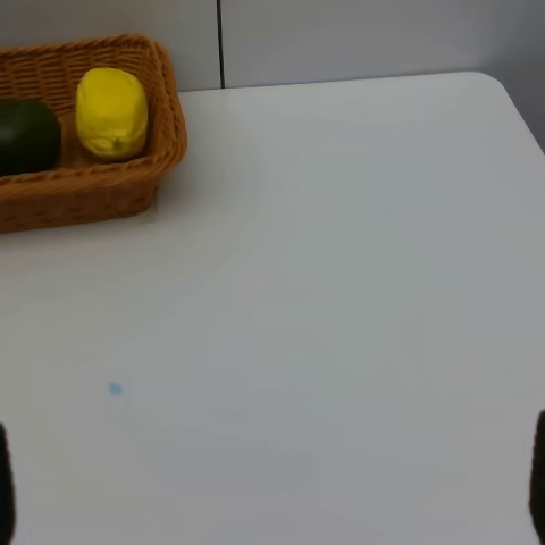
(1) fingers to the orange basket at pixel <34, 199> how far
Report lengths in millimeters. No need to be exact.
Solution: 425
